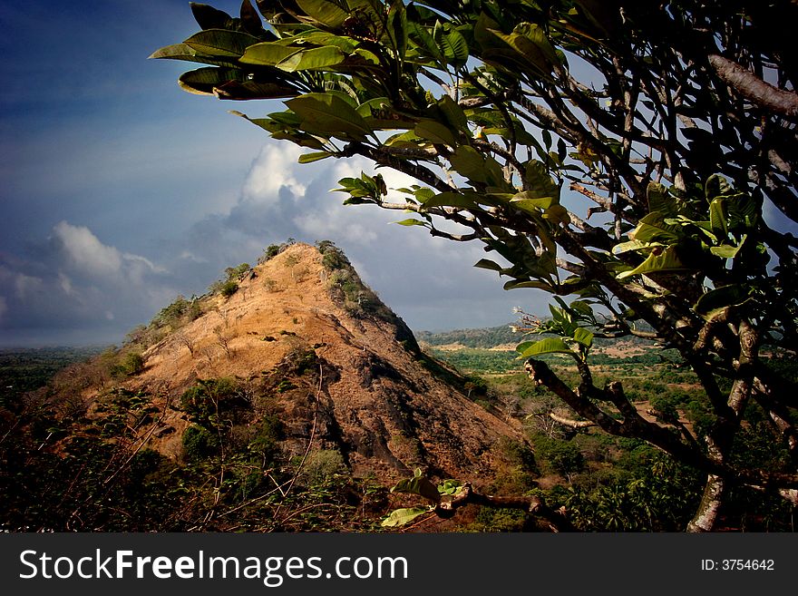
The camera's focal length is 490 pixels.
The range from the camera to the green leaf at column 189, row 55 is 1.105 m.
